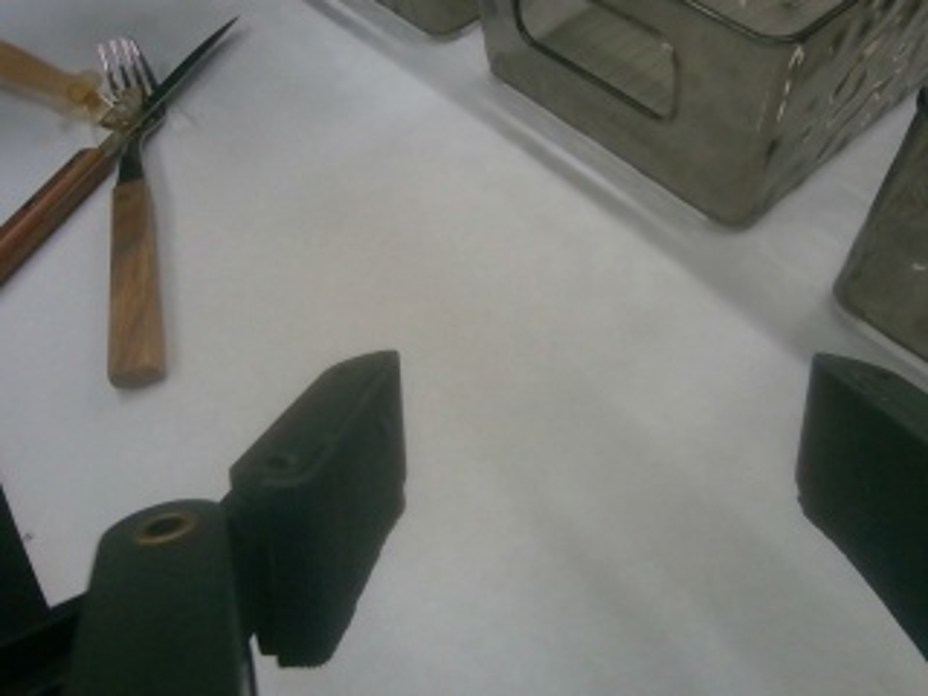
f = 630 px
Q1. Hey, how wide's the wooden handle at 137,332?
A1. 0.016 m.

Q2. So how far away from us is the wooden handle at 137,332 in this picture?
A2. 0.219 m.

